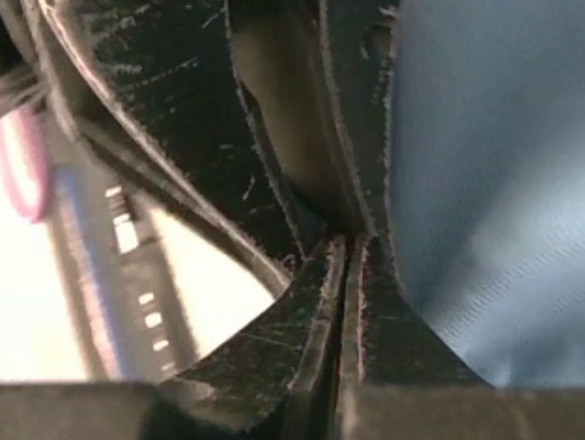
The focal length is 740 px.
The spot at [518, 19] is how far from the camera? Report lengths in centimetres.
It's about 16.6 cm away.
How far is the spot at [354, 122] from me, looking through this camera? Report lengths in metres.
It's roughly 0.132 m from the lens.
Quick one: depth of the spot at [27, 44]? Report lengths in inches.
That's 4.5 in.
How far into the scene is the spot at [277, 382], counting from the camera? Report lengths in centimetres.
Somewhere near 8.0 cm.
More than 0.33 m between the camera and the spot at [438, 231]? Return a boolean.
false
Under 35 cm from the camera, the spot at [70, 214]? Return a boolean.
false
